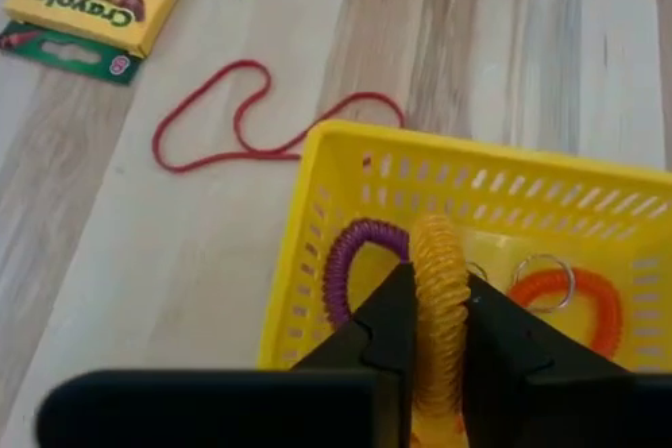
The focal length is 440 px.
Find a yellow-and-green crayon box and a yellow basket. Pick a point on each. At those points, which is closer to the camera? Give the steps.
Yellow-and-green crayon box: pixel (103, 2), depth ≈ 21.5 cm
Yellow basket: pixel (655, 227), depth ≈ 17.1 cm
Comparison: 17.1 < 21.5
Closer to the camera: yellow basket
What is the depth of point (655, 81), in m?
0.230
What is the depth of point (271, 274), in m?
0.188
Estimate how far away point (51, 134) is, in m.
0.203
